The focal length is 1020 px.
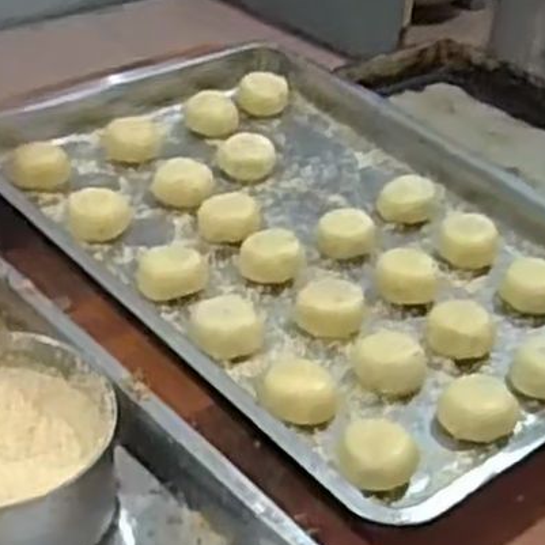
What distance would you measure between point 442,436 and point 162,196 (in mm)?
347

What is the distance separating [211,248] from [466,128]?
592 mm

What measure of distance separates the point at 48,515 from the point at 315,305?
0.29 metres

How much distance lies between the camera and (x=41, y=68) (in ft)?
8.72

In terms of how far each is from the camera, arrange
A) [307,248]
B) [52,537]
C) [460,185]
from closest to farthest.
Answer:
1. [52,537]
2. [307,248]
3. [460,185]

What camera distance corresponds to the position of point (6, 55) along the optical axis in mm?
2636

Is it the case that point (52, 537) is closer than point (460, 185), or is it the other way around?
point (52, 537)

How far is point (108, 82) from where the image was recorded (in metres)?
1.04

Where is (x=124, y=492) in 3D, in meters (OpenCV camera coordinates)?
(-0.097, 0.144, 0.660)

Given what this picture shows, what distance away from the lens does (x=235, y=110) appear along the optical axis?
104.4cm

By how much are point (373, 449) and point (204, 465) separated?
0.359ft

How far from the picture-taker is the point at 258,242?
83.9 centimetres

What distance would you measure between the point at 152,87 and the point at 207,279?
0.31 m

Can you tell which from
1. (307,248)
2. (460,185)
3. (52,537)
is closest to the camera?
(52,537)

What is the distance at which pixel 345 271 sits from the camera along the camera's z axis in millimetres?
869

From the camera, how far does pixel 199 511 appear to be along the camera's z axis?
629 millimetres

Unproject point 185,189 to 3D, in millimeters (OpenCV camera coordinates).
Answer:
(-76, -72, 908)

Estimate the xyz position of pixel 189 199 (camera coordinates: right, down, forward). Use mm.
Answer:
(-72, -63, 904)

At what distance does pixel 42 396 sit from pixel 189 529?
4.91 inches

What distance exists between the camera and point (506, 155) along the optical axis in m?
1.30

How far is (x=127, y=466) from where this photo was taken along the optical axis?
669mm
